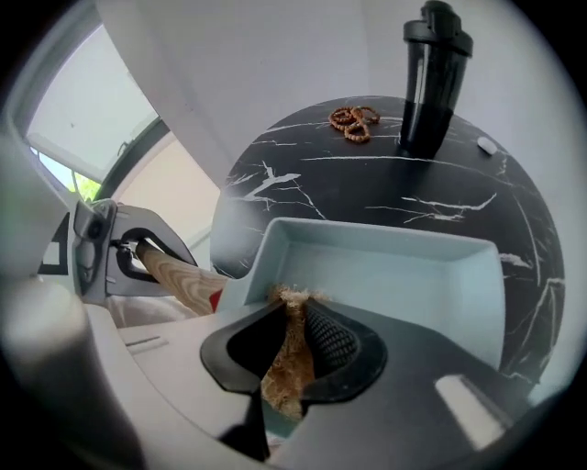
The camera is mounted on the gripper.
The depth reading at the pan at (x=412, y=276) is 0.094 meters.
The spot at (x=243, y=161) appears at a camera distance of 0.263 meters.
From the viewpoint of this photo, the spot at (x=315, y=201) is 0.162 meters away.
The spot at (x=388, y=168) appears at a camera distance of 0.158 meters.
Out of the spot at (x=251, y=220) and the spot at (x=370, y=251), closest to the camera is the spot at (x=370, y=251).
